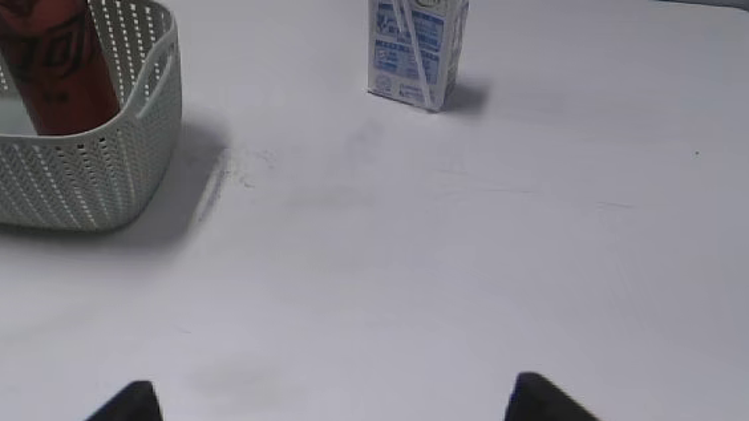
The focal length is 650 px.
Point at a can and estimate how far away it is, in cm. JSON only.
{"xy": [49, 60], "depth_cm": 35.6}
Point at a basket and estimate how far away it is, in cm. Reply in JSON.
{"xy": [63, 165], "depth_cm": 35.1}
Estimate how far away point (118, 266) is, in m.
0.404
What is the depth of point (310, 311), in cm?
38.0
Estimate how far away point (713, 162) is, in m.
0.457
